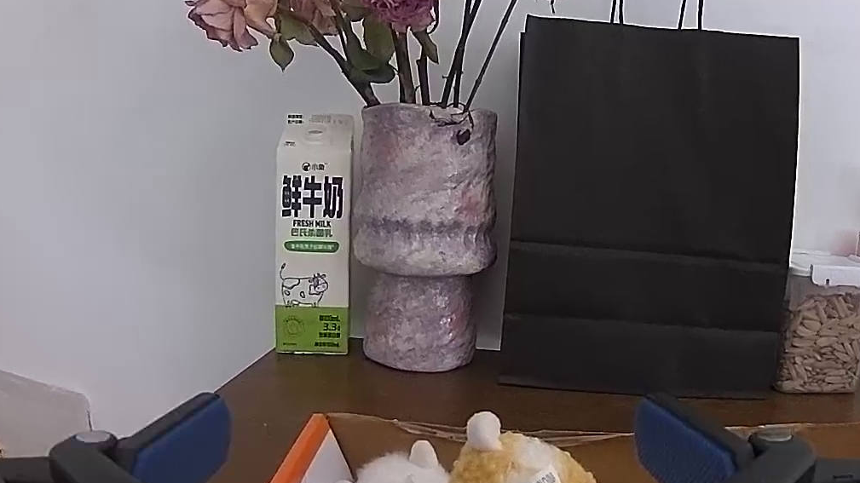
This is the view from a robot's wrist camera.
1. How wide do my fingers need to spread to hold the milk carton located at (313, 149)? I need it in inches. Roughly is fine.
My estimate is 3in.
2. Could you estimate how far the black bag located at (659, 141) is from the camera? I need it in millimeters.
Roughly 525mm from the viewpoint.
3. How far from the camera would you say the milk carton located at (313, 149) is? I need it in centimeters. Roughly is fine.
Roughly 59cm from the viewpoint.
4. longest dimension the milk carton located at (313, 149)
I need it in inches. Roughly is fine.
around 9in
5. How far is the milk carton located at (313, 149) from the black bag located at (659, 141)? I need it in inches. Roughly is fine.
roughly 12in
